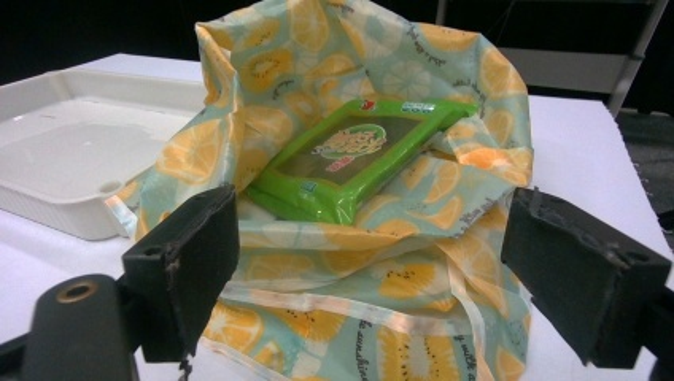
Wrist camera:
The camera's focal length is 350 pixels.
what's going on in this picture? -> a robot gripper's black fingers are on either side of a patterned cloth bag with a green packet on it, on a white table next to a white tray.
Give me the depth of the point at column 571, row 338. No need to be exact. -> About 73 mm
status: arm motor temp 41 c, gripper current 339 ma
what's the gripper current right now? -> 339 ma
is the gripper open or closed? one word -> open
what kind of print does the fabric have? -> it has orange and yellow fruit slices with some dark lettering on a pale blue-green background.
